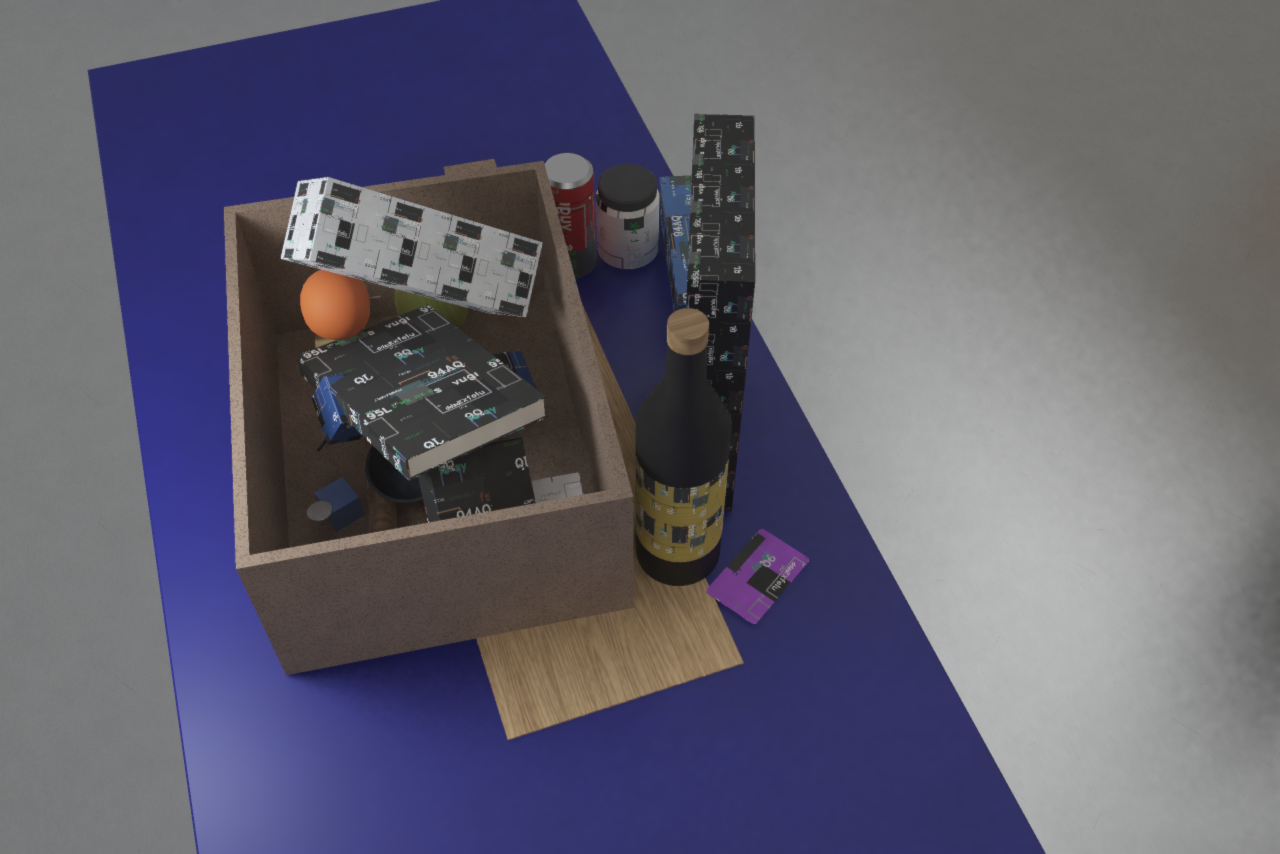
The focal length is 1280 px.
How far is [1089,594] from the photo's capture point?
2.183m

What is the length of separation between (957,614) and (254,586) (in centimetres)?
146.3

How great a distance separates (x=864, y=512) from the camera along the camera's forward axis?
7.499ft

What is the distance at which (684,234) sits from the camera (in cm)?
134.6

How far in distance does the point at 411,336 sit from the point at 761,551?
0.370 m

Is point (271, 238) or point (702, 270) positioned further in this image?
point (271, 238)

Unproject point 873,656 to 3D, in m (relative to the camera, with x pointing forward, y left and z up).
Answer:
(1.093, -0.199, -0.196)

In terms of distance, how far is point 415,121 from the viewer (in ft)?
5.014

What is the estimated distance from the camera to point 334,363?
112.2 centimetres

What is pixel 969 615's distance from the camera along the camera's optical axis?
215.8 cm

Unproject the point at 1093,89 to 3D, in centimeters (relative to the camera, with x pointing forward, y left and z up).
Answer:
(302.7, -107.2, 79.8)

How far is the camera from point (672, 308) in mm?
1342

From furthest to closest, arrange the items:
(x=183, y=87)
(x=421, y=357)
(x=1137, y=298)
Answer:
(x=1137, y=298), (x=183, y=87), (x=421, y=357)

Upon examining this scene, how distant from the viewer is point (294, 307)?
1.288m

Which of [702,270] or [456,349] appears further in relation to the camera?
[456,349]

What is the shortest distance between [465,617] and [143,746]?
3.892 feet

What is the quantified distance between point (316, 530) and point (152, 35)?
7.964ft

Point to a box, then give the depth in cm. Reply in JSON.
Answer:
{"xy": [410, 247], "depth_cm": 107.3}
